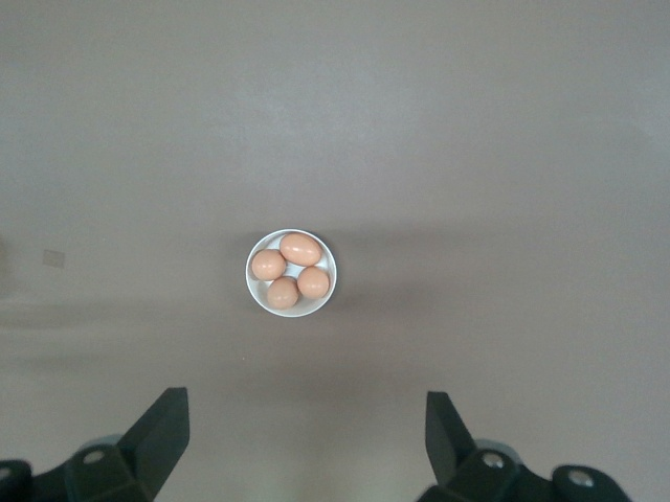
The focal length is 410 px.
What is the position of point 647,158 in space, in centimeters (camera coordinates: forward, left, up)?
(55.8, -43.1, 13.1)

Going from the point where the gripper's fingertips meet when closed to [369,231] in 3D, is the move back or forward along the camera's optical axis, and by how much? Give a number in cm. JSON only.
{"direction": "forward", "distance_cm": 40.8}

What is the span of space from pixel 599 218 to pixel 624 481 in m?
0.448

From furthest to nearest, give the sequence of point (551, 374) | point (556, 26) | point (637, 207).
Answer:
1. point (551, 374)
2. point (637, 207)
3. point (556, 26)

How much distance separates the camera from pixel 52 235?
1.852ft

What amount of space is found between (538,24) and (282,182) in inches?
15.50

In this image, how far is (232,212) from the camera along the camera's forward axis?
1.846ft

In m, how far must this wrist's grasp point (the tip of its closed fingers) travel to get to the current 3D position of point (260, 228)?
0.426

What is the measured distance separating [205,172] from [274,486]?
0.508 metres

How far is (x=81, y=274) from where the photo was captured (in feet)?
1.891

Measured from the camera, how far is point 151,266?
0.576 metres

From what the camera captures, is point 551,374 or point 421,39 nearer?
point 421,39

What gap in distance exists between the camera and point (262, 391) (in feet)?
2.029

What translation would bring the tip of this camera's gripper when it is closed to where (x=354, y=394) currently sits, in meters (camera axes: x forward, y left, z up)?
(0.459, -0.036, -0.159)

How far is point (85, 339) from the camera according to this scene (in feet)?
1.955

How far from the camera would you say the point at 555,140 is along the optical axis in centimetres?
55.1

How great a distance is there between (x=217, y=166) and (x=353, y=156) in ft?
0.608

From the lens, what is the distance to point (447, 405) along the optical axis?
0.133 metres

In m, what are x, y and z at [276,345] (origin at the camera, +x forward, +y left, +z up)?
(0.604, 0.091, -0.139)

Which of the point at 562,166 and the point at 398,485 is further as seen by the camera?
the point at 398,485

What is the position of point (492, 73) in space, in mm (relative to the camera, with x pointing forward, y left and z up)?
(532, -205, 237)

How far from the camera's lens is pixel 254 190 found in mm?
557

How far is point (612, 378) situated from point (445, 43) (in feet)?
1.836

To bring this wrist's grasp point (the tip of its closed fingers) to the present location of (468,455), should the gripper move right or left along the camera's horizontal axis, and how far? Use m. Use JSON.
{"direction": "right", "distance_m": 0.047}

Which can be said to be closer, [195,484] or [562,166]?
[562,166]

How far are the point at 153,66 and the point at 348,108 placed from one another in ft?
0.850

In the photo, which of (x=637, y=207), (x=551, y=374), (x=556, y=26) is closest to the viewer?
(x=556, y=26)
